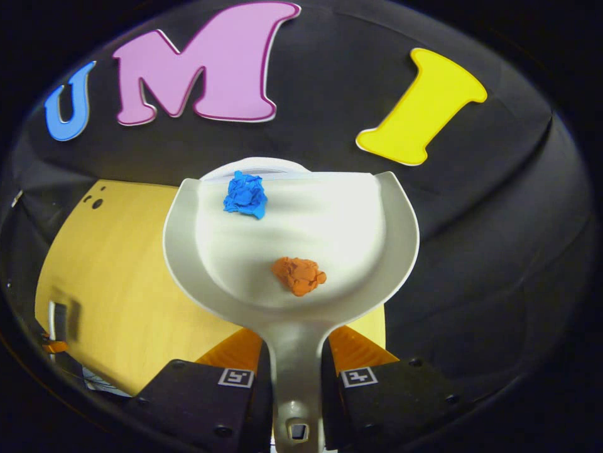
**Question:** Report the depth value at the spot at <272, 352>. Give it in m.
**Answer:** approx. 0.088 m

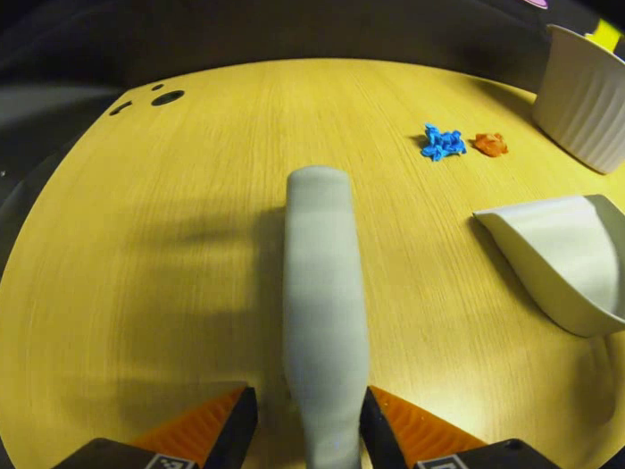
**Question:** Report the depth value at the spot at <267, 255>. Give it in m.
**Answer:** approx. 0.189 m

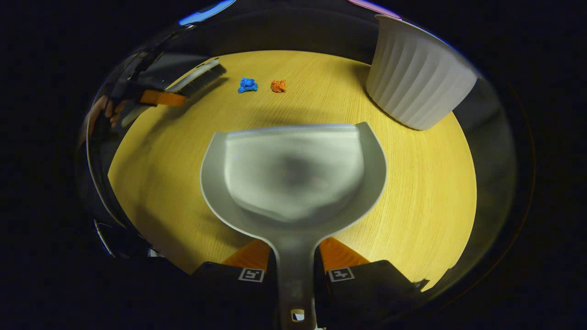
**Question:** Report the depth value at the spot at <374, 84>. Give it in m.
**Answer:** approx. 0.203 m

